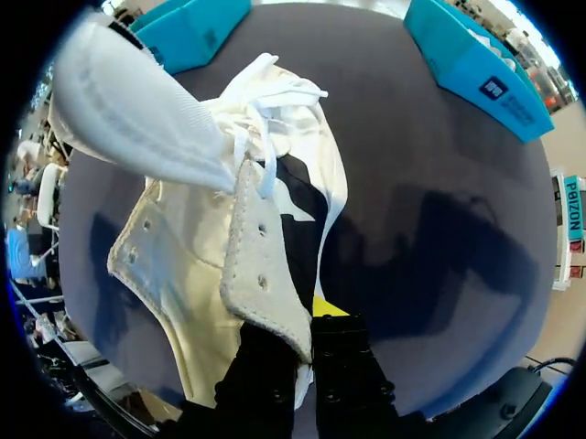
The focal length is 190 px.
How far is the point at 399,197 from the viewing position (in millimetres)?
200

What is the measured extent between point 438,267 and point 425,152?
0.488 ft

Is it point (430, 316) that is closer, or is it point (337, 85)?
point (430, 316)

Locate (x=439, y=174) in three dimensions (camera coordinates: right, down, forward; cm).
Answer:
(17.6, -6.7, 20.2)

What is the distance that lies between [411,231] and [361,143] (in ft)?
0.39

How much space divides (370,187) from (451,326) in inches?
9.06

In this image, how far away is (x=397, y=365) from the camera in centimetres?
18.2

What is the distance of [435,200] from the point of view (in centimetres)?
20.0

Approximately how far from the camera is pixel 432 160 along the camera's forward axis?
0.20 m

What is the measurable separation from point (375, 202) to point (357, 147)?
0.220 feet

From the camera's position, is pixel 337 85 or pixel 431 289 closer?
pixel 431 289

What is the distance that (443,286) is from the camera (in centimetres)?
19.1

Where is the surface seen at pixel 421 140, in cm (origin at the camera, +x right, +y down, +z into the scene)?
(15.5, -11.3, 20.6)

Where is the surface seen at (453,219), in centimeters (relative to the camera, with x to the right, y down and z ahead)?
(19.3, -0.8, 19.8)

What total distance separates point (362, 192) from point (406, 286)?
0.12 metres

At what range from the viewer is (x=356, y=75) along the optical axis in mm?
214

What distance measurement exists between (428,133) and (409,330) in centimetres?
26.3

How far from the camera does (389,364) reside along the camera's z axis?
18.2 centimetres

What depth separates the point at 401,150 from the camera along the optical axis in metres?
0.20

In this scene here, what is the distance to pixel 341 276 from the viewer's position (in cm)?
19.4
